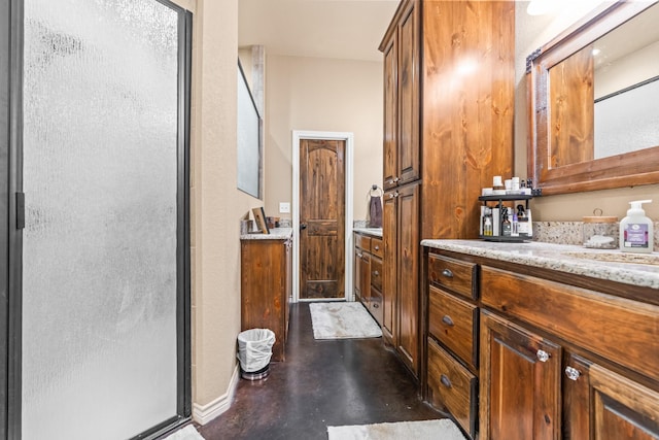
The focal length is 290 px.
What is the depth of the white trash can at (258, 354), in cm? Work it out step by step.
Edges: (256, 328), (256, 379)
Physical size ≈ 33.6 cm
Apparent size = 379 - 328 = 51 px
Distance = focal length · physical size / apparent size = 290 · 33.6 / 51 = 191.1 cm
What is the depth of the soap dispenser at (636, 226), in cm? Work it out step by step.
Edges: (636, 200), (636, 252)
Physical size ≈ 19.0 cm
Apparent size = 252 - 200 = 52 px
Distance = focal length · physical size / apparent size = 290 · 19.0 / 52 = 106.0 cm
